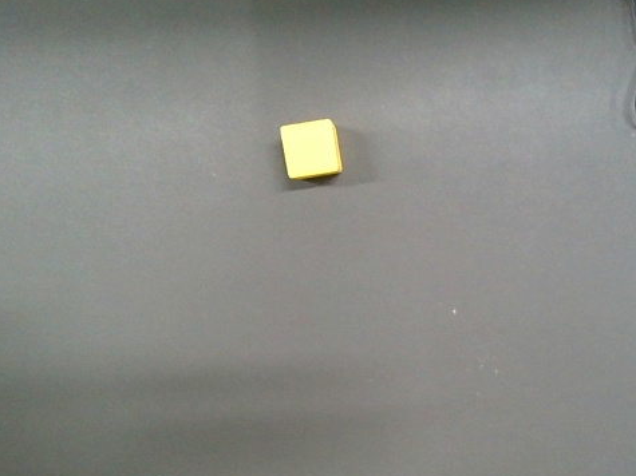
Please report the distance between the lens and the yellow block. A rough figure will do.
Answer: approximately 50cm
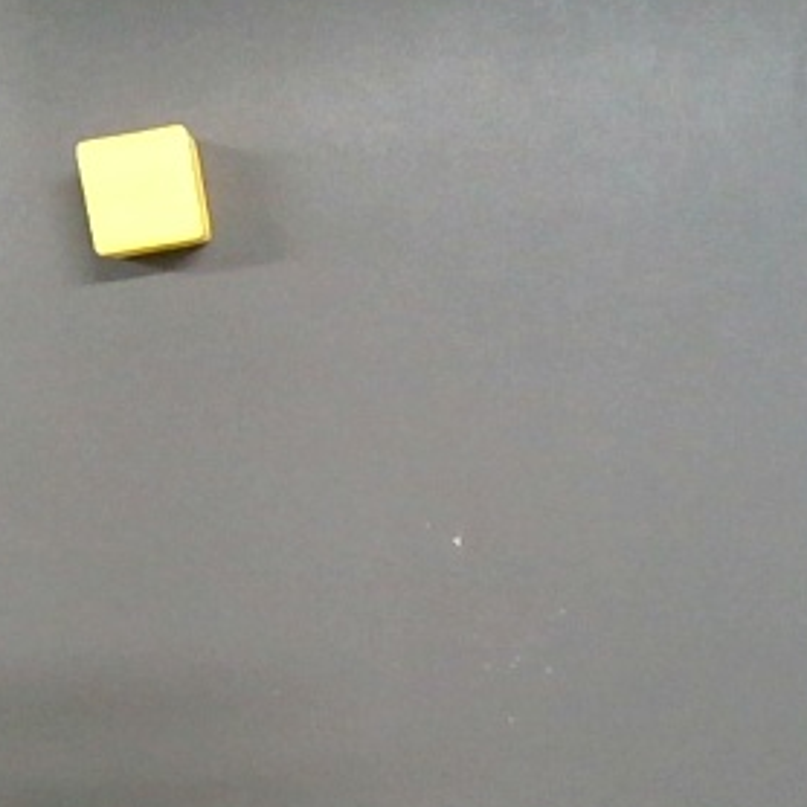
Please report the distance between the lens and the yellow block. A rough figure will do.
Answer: approximately 50cm
